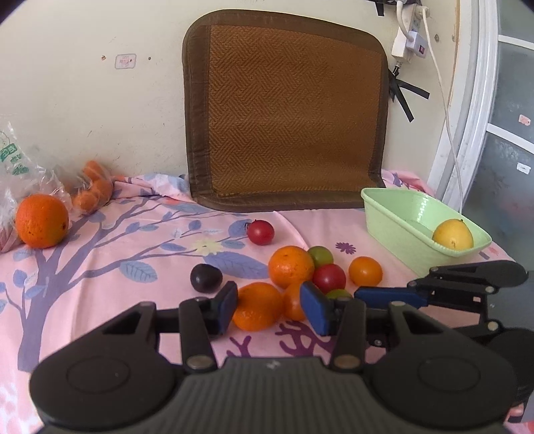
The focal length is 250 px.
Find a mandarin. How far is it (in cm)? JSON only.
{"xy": [258, 305], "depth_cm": 15.8}
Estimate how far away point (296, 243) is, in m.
0.28
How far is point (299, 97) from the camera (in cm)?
37.4
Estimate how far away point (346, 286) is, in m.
0.23
